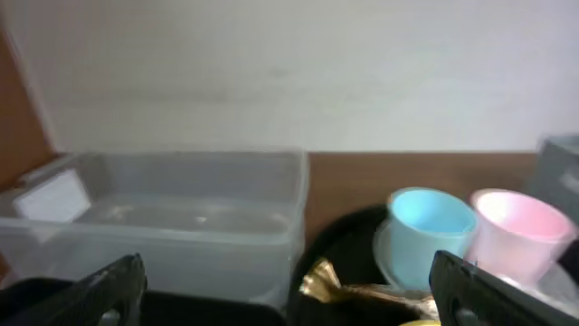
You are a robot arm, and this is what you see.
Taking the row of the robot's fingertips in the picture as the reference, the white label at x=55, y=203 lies above it.
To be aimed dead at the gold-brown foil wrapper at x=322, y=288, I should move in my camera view down.
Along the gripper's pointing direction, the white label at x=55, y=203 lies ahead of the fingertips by 23.9 cm.
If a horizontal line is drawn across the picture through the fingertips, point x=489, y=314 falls below it.
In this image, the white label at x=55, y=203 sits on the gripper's left.
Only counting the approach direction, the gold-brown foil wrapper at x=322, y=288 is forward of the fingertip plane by 14.0 cm.
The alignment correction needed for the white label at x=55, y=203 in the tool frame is 30.0 cm left and 13.6 cm down.
